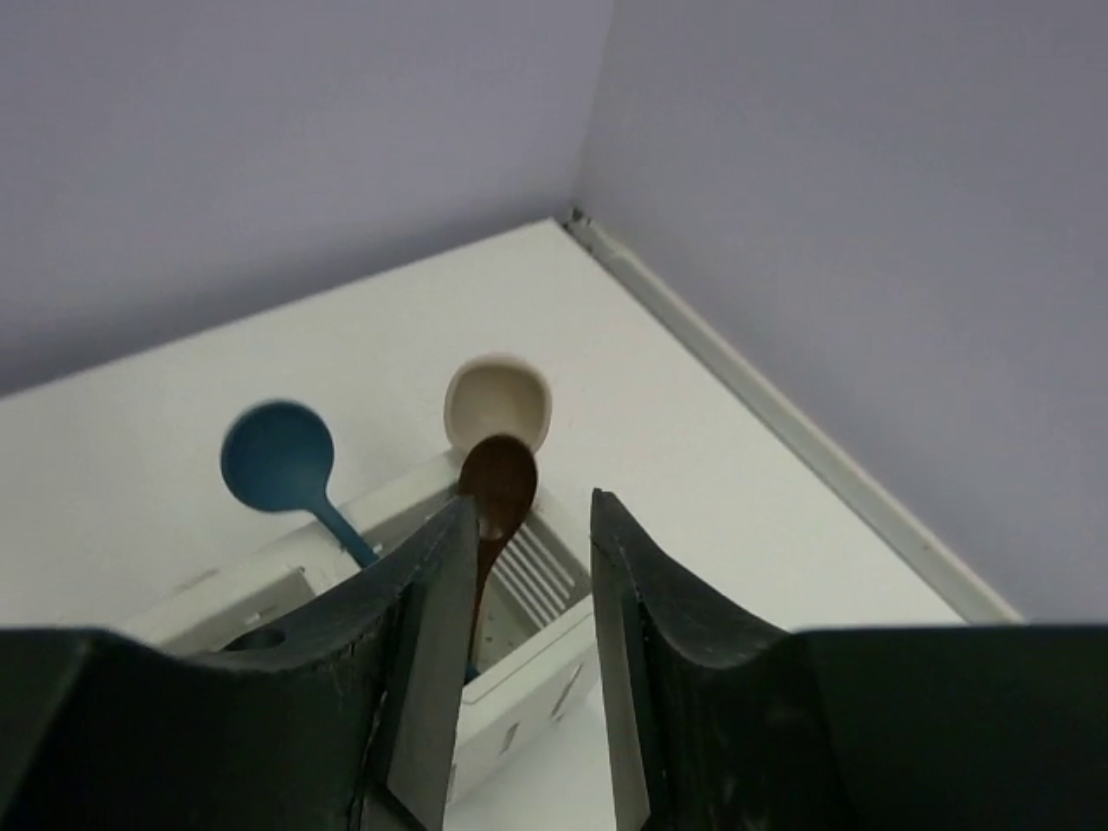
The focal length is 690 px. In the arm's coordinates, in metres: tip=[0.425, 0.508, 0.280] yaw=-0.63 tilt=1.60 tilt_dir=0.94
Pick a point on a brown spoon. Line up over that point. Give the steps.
Brown spoon: pixel (497, 476)
Going straight down, the gripper lands at: (480, 705)
Error right in the picture ≈ 0.000 m
Error up in the picture ≈ 0.087 m
Picture right, in the arm's axes = (cos(yaw), sin(yaw)) = (cos(-0.63), sin(-0.63)) = (0.808, -0.589)
Picture up, in the arm's axes = (-sin(yaw), cos(yaw)) = (0.589, 0.808)
Move = error right × picture right + error up × picture up = 0.000 × (0.808, -0.589) + 0.087 × (0.589, 0.808) = (0.051, 0.070) m
Goal = tip + move = (0.425, 0.508) + (0.051, 0.070) = (0.476, 0.578) m
Length of the move = √(0.051² + 0.070²) = 0.087 m
Lined up before the move (within 0.02 m)? 0.087 ≥ 0.02, so no
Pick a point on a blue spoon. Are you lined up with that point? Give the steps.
Blue spoon: pixel (279, 449)
Going straight down, the gripper lands at: (480, 705)
Error right in the picture ≈ -0.081 m
Error up in the picture ≈ 0.074 m
Picture right, in the arm's axes = (cos(yaw), sin(yaw)) = (cos(-0.63), sin(-0.63)) = (0.808, -0.589)
Picture up, in the arm's axes = (-sin(yaw), cos(yaw)) = (0.589, 0.808)
Move = error right × picture right + error up × picture up = -0.081 × (0.808, -0.589) + 0.074 × (0.589, 0.808) = (-0.022, 0.108) m
Goal = tip + move = (0.425, 0.508) + (-0.022, 0.108) = (0.403, 0.616) m
Length of the move = √((-0.022)² + 0.108²) = 0.110 m
Lined up (within 0.02 m)? 0.110 ≥ 0.02, so no
